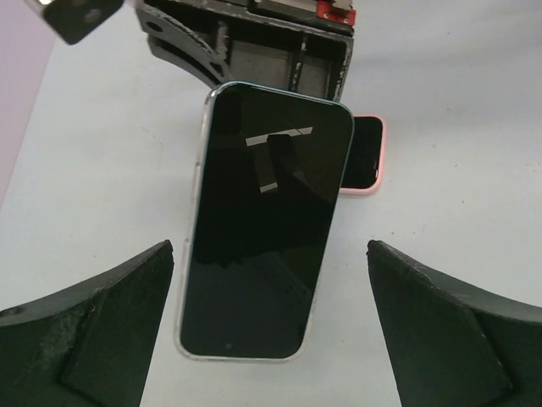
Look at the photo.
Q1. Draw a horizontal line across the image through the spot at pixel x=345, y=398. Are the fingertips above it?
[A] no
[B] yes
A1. B

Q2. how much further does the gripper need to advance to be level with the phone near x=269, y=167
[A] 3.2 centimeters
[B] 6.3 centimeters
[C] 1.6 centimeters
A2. A

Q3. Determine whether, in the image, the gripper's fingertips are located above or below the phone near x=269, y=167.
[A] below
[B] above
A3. A

